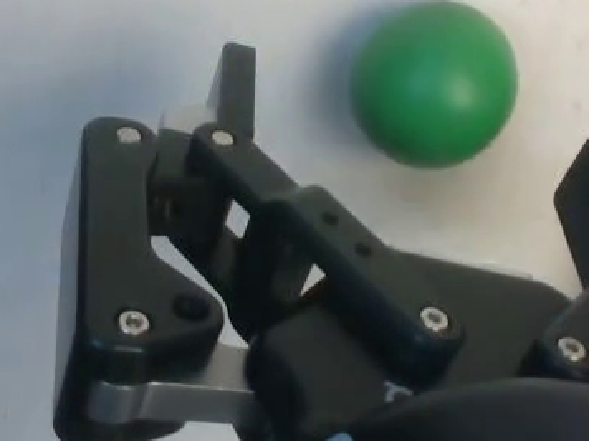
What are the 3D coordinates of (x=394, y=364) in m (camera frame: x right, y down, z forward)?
(0.014, 0.020, 0.142)

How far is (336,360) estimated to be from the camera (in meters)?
0.142

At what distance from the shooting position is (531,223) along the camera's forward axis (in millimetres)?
321

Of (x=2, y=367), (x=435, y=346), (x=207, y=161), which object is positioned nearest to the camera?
(x=435, y=346)

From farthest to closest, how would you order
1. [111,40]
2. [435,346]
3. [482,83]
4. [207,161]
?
[111,40], [482,83], [207,161], [435,346]

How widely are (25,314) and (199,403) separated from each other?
0.700 feet

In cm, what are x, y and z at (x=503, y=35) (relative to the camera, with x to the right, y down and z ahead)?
(5.5, -4.8, 26.5)

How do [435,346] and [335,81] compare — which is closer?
[435,346]

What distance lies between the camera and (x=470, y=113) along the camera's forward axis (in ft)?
0.835

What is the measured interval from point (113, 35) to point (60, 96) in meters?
0.026

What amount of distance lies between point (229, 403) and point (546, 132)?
186 millimetres

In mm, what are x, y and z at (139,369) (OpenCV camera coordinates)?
(-22, 21, 142)

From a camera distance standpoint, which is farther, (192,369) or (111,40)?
(111,40)

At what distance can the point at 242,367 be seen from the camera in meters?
0.150

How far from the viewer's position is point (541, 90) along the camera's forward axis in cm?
29.7

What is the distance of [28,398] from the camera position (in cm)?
36.8

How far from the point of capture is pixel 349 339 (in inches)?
5.76

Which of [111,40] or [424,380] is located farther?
[111,40]

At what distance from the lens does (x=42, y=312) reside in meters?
0.346

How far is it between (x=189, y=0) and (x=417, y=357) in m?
0.173

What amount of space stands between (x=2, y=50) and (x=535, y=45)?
0.153m

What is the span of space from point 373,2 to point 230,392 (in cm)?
16.5

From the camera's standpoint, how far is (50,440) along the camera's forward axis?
1.245 feet
